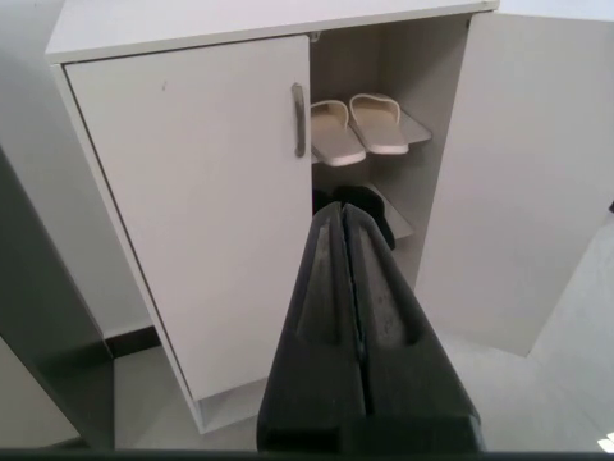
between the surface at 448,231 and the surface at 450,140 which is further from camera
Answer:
the surface at 448,231
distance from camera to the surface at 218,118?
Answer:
42.4cm
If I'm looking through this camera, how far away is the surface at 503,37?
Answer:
50.8cm
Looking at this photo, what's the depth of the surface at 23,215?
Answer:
63.0cm
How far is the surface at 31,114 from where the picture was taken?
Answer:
59.3cm
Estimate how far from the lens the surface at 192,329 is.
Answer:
60.3cm
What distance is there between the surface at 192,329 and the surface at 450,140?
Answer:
46.0cm
